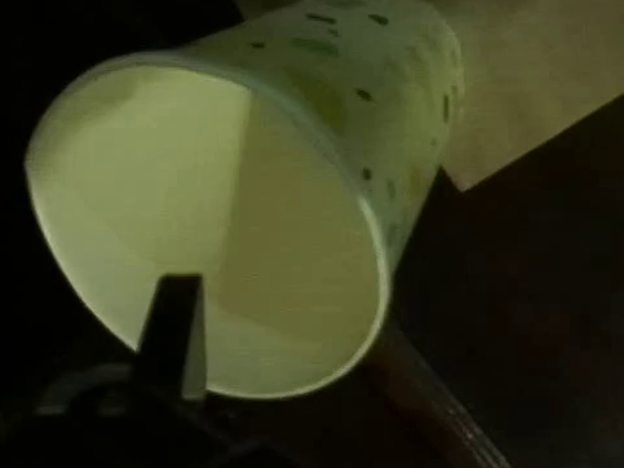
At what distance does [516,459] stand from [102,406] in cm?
24.7

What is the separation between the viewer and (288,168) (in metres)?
0.26

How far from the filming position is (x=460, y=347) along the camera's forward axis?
0.32 metres

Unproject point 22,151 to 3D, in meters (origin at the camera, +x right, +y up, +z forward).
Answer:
(-0.088, 0.025, 0.284)

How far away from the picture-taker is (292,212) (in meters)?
0.25

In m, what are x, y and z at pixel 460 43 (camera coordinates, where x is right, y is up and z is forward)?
(0.042, 0.054, 0.268)

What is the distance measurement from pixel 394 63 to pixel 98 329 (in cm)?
11.5

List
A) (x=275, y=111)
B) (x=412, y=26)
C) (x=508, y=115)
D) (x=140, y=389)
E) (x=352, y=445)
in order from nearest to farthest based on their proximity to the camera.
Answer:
1. (x=140, y=389)
2. (x=275, y=111)
3. (x=412, y=26)
4. (x=508, y=115)
5. (x=352, y=445)

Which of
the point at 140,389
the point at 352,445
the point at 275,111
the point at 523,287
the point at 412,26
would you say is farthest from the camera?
the point at 352,445

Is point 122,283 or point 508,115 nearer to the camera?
point 122,283

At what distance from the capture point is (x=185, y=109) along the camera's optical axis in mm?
241

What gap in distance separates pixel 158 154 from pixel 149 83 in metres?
0.03

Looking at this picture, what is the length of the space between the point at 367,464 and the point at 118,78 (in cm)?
19.4

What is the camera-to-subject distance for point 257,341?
22.7 centimetres

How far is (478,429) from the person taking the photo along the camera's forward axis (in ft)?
1.10

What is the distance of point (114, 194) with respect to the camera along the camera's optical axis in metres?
0.23

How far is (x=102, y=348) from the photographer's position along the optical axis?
0.27 m

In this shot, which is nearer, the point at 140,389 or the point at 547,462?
the point at 140,389

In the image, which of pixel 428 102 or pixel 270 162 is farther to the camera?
pixel 270 162

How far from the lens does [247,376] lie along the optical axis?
22.2 centimetres

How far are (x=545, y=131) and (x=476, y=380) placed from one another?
0.318ft

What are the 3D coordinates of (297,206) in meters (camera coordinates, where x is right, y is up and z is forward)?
(-0.004, 0.007, 0.252)

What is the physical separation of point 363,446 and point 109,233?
0.497 feet
